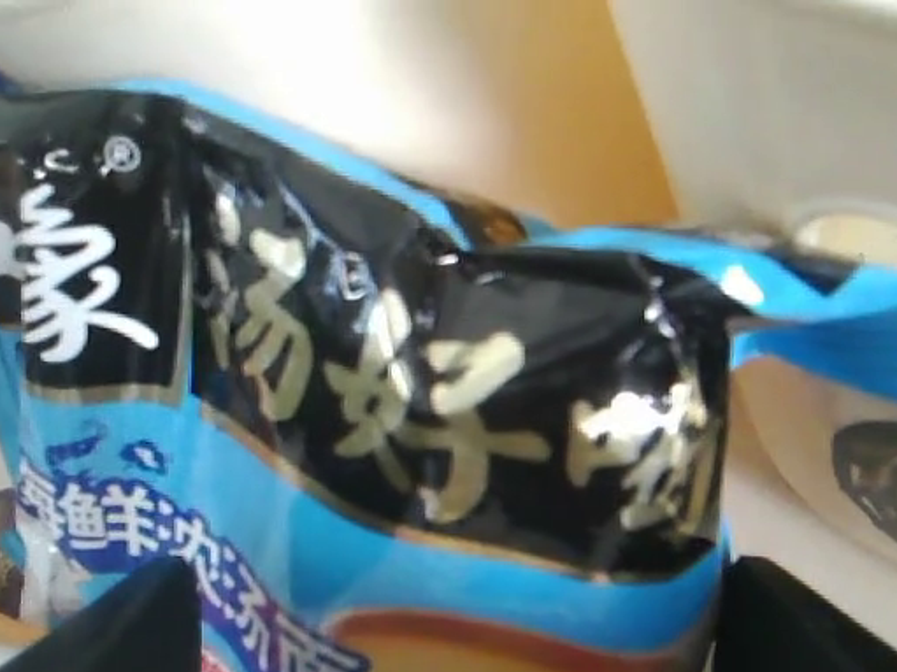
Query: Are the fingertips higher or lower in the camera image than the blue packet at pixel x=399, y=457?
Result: The fingertips are lower in the camera image.
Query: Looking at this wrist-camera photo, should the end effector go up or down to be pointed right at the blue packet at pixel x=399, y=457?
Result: That's a move up.
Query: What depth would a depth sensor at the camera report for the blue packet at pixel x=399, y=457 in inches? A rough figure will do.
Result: It's roughly 4 inches from the lens.
